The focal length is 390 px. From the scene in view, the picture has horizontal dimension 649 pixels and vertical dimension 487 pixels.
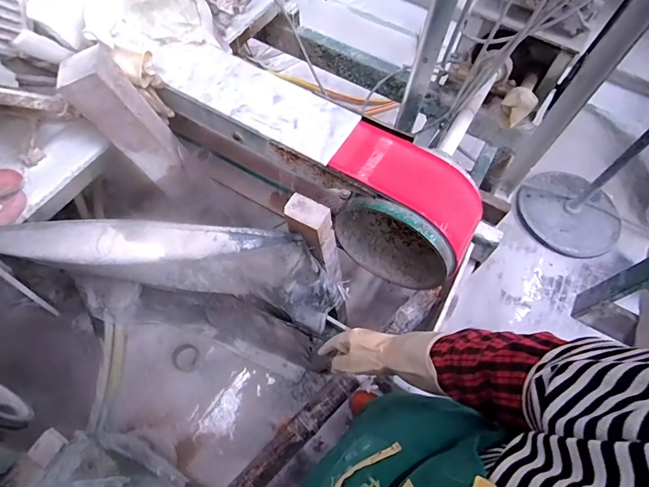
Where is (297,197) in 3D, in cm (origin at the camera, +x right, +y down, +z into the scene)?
(-5.0, -8.6, 72.5)

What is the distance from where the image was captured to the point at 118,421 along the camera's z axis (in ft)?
3.877

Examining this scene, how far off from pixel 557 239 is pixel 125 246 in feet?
5.054

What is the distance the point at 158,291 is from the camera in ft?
4.141

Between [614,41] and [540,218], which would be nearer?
[614,41]

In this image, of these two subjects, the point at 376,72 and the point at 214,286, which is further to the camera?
the point at 376,72

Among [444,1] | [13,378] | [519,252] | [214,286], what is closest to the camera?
[444,1]

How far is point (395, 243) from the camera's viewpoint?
939mm

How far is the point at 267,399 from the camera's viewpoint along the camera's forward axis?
4.137ft

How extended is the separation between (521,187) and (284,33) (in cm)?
113.3

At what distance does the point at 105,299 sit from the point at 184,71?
32.41 inches

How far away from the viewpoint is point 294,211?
0.715m

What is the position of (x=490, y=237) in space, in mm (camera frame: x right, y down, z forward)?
(423, -16, 1000)

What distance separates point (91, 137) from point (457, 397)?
0.846 meters

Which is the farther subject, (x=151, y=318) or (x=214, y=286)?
(x=151, y=318)

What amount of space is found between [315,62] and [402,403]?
1189mm

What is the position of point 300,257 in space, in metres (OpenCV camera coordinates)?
(-0.051, 0.031, 0.843)

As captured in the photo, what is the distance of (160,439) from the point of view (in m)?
1.174

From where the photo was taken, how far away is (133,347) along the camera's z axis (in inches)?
51.82

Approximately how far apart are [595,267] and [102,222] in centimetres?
166.5

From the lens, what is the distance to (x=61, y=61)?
68.8 centimetres

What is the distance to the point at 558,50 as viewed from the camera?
1024 millimetres

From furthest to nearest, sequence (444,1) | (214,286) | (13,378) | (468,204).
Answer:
(13,378) → (214,286) → (444,1) → (468,204)
